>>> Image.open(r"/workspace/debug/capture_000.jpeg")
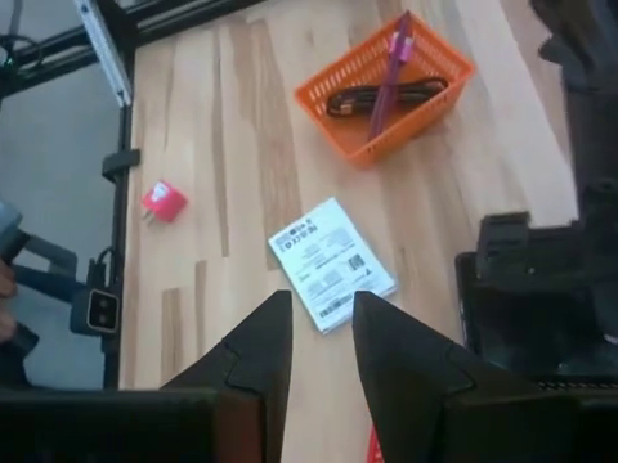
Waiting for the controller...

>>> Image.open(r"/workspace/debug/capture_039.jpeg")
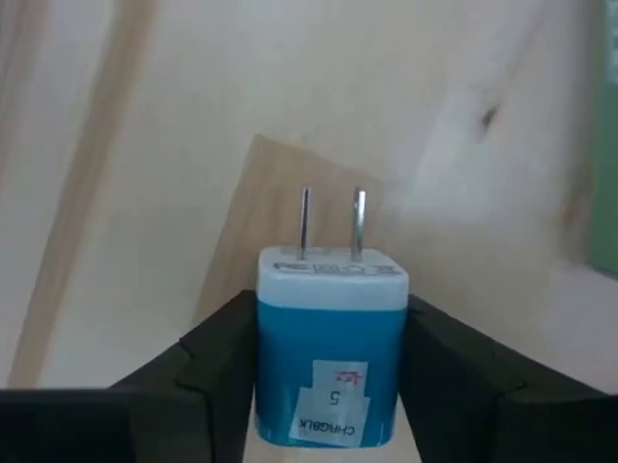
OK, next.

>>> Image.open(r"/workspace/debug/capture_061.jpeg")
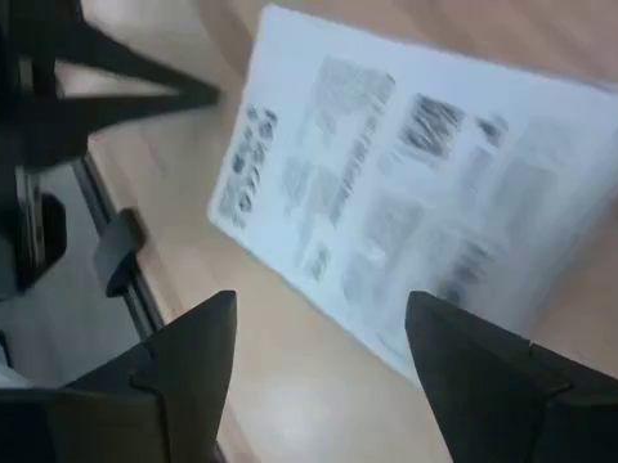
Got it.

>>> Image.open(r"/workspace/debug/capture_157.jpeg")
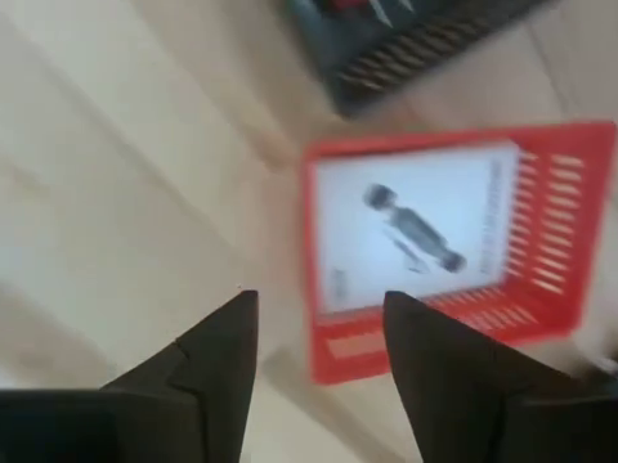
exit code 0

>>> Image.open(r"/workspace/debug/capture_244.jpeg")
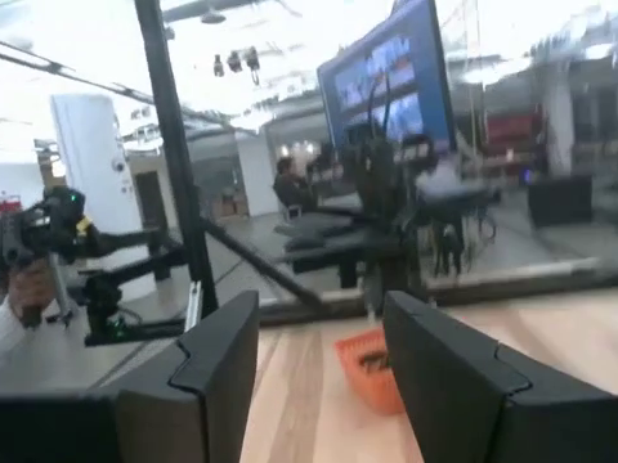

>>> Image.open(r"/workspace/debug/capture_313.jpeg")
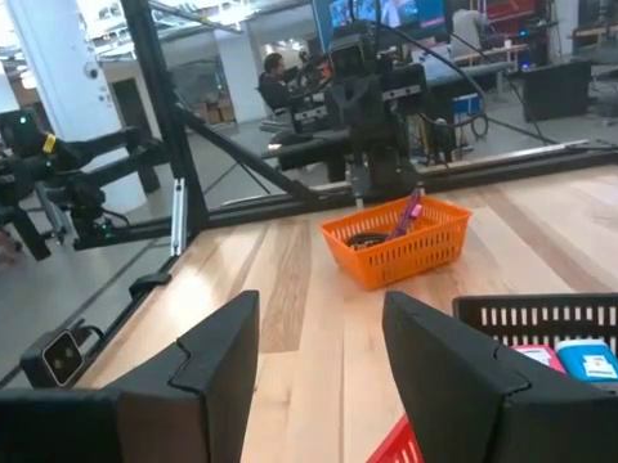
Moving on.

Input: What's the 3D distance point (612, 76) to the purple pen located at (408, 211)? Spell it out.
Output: One hundred sixty-four inches.
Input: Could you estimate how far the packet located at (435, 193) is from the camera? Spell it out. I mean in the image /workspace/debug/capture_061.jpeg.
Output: Five inches.
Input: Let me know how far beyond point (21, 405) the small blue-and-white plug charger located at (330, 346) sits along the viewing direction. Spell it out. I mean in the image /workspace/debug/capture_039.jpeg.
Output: Two inches.
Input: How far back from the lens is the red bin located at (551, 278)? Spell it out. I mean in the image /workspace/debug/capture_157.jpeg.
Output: Ten inches.
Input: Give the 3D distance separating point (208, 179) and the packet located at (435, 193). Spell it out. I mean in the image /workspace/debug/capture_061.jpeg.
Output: Four inches.
